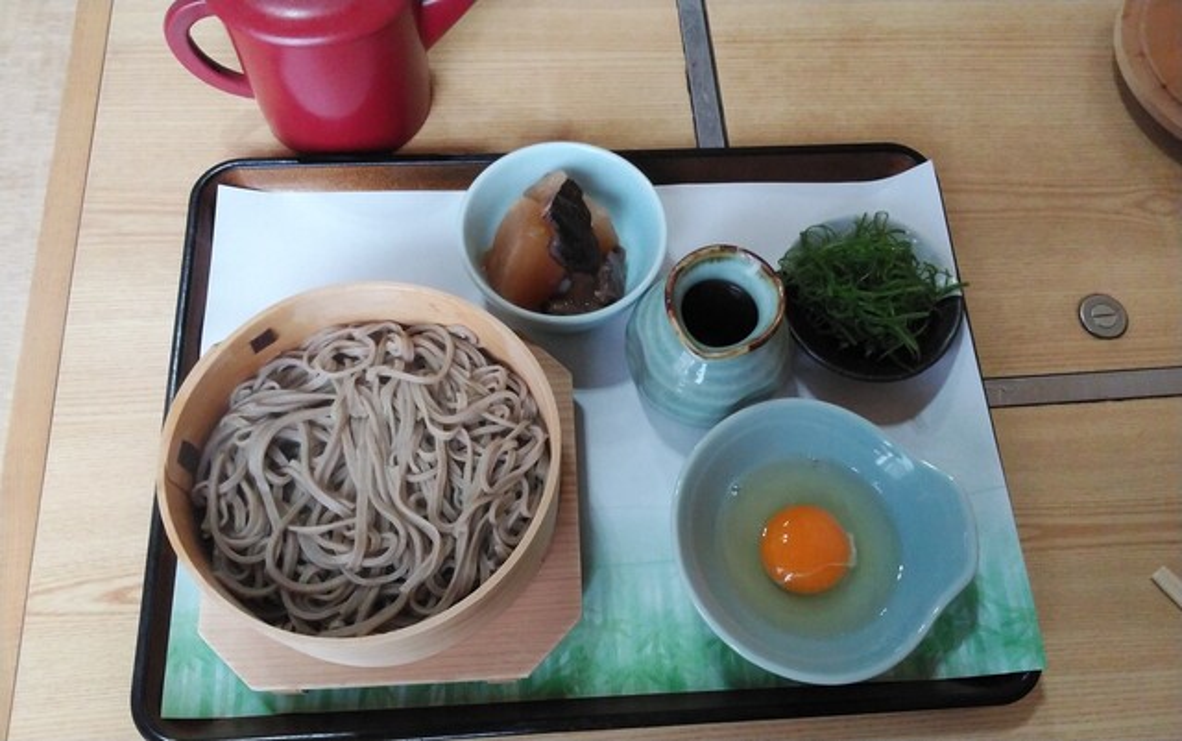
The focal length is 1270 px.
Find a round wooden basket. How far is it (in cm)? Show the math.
Position in the image: (290, 335)
Endpoints: (217, 346), (516, 597)
Size in pixels = √((516 - 217)² + (597 - 346)²) = 390 px
Real size ≈ 16.2 cm
Distance = focal length × real size / size in pixels = 1270 × 16.2 / 390 = 52.8 cm
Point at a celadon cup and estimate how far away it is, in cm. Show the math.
Position in the image: (700, 361)
Endpoints: (663, 413), (759, 257)
Size in pixels = √((759 - 663)² + (413 - 257)²) = 183 px
Real size ≈ 7.8 cm
Distance = focal length × real size / size in pixels = 1270 × 7.8 / 183 = 54.1 cm
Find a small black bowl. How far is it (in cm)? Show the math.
Position in the image: (870, 363)
Endpoints: (800, 346), (952, 340)
Size in pixels = √((952 - 800)² + (346 - 340)²) = 152 px
Real size ≈ 6.8 cm
Distance = focal length × real size / size in pixels = 1270 × 6.8 / 152 = 56.8 cm
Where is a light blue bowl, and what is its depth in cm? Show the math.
Position in the image: (894, 499)
Endpoints: (680, 477), (950, 599)
Size in pixels = √((950 - 680)² + (599 - 477)²) = 296 px
Real size ≈ 12.5 cm
Distance = focal length × real size / size in pixels = 1270 × 12.5 / 296 = 53.6 cm
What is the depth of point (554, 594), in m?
0.528
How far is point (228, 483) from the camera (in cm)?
52.9
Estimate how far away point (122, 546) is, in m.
0.564
